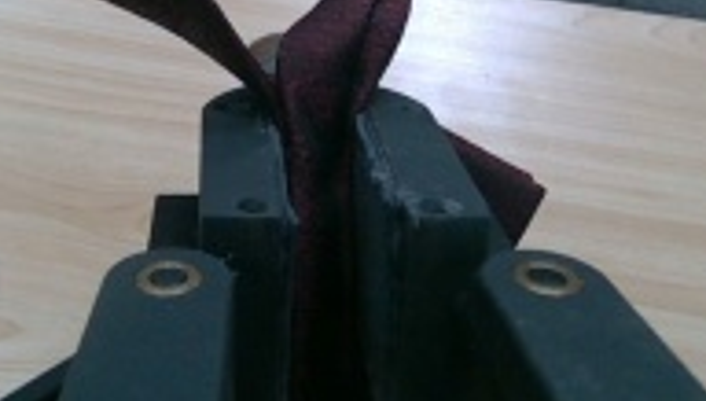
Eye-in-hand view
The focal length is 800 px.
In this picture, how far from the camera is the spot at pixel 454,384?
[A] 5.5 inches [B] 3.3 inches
B

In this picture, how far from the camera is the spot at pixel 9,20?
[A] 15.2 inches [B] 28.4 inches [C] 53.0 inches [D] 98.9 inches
A

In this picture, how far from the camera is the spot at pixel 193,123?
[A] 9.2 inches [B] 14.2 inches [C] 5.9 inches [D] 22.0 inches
B

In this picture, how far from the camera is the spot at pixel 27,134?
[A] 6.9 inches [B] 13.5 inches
B

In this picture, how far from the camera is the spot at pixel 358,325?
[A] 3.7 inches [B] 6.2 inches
A

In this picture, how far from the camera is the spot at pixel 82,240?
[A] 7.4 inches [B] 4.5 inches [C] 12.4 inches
C

